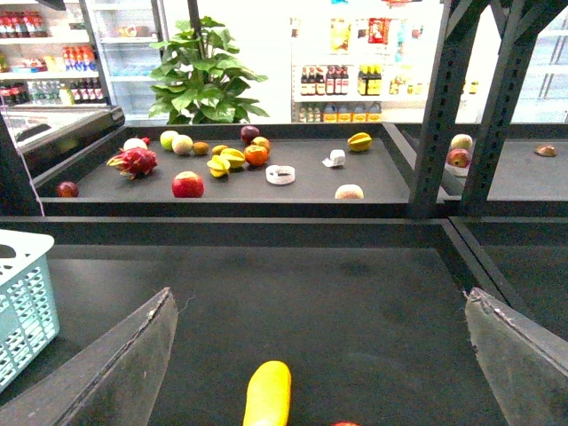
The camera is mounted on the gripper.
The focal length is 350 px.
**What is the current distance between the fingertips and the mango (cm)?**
44.1 cm.

